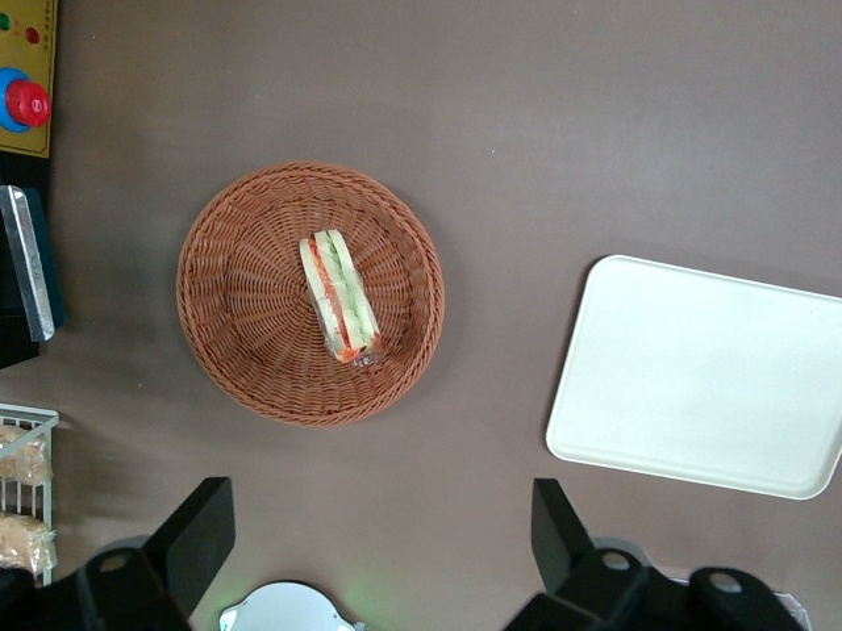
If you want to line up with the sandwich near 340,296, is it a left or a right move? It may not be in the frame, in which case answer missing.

left

